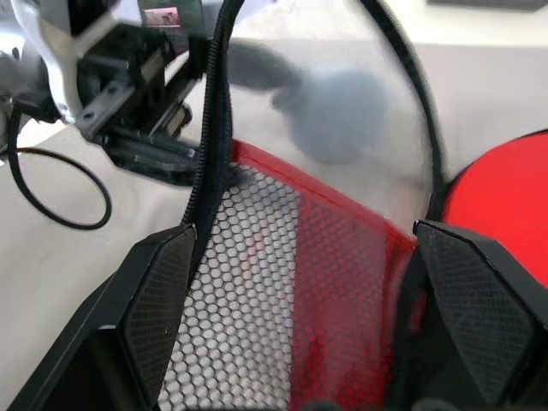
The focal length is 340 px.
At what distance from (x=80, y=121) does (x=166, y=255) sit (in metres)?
0.109

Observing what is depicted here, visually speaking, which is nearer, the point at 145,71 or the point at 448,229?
the point at 448,229

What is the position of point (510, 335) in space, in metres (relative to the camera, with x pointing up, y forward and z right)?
(-0.024, 0.063, 0.046)

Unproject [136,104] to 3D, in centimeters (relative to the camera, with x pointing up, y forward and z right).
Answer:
(5.1, 16.8, -6.7)

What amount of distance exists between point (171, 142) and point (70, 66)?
0.196 feet

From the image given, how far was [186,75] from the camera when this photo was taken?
0.203m

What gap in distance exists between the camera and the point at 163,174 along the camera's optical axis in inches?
6.51

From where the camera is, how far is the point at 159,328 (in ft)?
0.240

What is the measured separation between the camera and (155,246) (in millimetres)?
76

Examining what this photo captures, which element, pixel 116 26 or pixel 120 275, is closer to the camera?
pixel 120 275

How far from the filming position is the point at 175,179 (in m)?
0.164

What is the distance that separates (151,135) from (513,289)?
0.157 metres

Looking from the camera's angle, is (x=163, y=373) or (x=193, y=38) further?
(x=193, y=38)

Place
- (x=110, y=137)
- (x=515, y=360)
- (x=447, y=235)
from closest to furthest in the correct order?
(x=515, y=360), (x=447, y=235), (x=110, y=137)

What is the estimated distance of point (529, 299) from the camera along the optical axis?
61 mm

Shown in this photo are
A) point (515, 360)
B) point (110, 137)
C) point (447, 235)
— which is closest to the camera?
point (515, 360)

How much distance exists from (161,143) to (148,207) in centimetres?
16.9

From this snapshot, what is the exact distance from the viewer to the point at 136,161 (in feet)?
0.542

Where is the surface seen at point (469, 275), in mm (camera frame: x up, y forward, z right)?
(-16, 75, 45)

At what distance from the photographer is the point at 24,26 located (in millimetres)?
144

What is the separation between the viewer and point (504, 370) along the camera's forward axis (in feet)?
0.211
